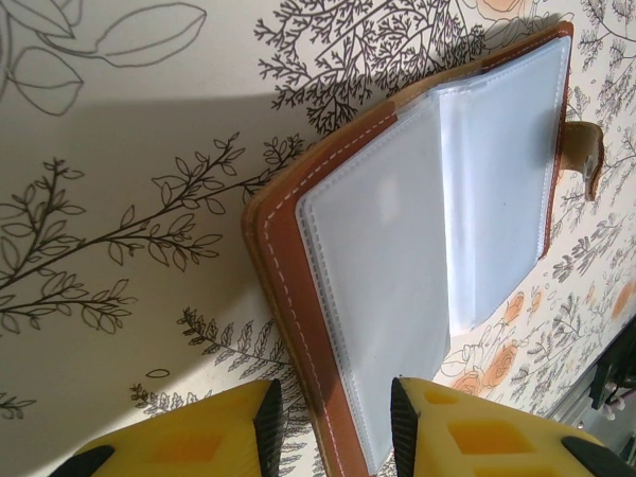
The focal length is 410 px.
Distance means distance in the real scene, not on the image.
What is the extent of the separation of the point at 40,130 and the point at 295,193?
0.04 metres

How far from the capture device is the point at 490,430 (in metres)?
0.07

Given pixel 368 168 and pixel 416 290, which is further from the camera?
pixel 416 290

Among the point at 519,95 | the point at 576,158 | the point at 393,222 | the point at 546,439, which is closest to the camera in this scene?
the point at 546,439

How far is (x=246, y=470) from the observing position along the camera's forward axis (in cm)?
6.1

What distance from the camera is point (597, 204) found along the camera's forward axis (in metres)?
0.24

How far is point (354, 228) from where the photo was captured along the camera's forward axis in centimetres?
9.8

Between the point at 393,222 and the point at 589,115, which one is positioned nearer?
the point at 393,222

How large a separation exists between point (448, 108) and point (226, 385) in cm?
9.6

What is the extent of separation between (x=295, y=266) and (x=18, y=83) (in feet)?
0.18

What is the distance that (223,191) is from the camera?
9.0 cm

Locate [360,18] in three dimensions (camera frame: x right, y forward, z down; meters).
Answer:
(0.010, 0.098, -0.052)

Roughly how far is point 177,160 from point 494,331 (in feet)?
0.60

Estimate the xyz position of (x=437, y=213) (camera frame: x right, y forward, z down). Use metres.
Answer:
(0.037, 0.127, -0.008)

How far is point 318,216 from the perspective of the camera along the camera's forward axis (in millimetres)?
88

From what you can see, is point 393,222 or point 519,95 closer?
point 393,222

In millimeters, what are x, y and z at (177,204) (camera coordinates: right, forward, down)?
(-29, 85, -7)

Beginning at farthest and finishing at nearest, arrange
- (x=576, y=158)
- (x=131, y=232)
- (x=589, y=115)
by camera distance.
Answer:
1. (x=589, y=115)
2. (x=576, y=158)
3. (x=131, y=232)

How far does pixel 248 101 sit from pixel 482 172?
8.1 cm

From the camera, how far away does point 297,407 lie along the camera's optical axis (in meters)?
0.13

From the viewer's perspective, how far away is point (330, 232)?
0.09 m

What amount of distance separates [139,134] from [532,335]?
24.6cm

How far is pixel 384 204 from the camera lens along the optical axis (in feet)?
0.34
